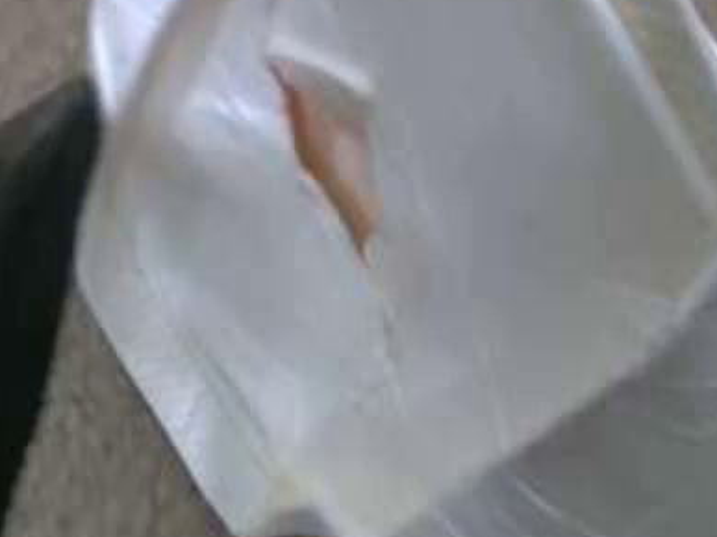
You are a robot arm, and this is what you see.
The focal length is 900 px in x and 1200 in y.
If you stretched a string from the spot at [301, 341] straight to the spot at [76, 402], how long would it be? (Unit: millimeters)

Approximately 55 millimeters.

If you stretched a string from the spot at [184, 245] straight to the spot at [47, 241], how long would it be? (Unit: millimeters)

Approximately 23 millimeters.

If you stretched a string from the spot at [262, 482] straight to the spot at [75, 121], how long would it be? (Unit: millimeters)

Approximately 44 millimeters.

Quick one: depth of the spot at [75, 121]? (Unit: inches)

Approximately 4.3 inches.

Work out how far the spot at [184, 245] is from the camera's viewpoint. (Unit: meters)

Approximately 0.122 meters.

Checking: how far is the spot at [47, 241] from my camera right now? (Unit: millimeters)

Approximately 102 millimeters.

